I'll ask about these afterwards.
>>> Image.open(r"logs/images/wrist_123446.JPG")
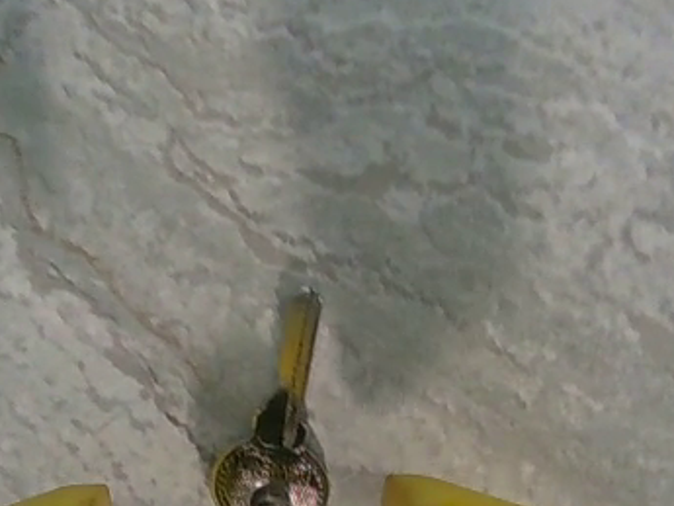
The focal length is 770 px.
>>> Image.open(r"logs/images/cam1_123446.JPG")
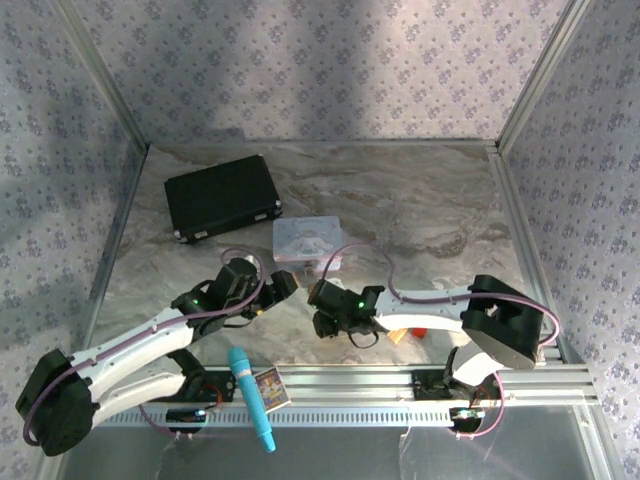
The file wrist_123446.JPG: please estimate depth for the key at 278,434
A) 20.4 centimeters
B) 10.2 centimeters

B) 10.2 centimeters

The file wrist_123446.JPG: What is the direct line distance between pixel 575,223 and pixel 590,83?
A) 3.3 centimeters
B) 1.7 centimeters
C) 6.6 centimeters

B) 1.7 centimeters

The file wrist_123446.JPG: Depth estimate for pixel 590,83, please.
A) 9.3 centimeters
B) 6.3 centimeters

A) 9.3 centimeters

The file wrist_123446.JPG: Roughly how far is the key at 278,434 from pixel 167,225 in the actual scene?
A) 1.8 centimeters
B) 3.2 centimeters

B) 3.2 centimeters

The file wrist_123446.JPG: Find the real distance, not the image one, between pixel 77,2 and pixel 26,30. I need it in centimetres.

0.8 centimeters.

